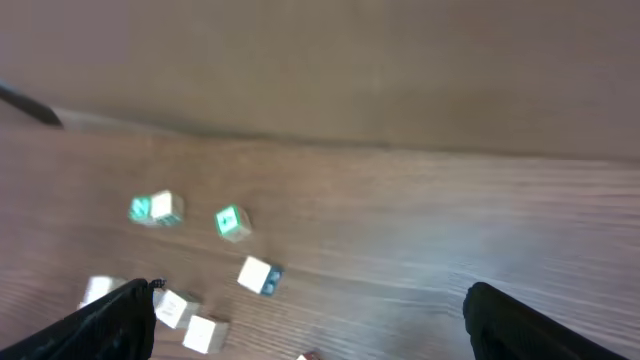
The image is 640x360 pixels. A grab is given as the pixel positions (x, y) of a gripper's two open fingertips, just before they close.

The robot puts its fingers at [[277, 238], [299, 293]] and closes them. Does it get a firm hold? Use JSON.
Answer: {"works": false, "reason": "slips"}

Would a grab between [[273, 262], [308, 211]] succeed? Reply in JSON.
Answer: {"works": false, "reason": "finger_hits_object"}

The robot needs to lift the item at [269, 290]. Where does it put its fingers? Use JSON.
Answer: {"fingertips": [[249, 306], [284, 251]]}

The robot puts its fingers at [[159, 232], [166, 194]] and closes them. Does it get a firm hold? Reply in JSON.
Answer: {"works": true}

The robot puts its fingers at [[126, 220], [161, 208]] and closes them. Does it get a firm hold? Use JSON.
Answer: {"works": false, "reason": "finger_hits_object"}

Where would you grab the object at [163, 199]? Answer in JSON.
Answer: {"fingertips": [[146, 236], [174, 189]]}

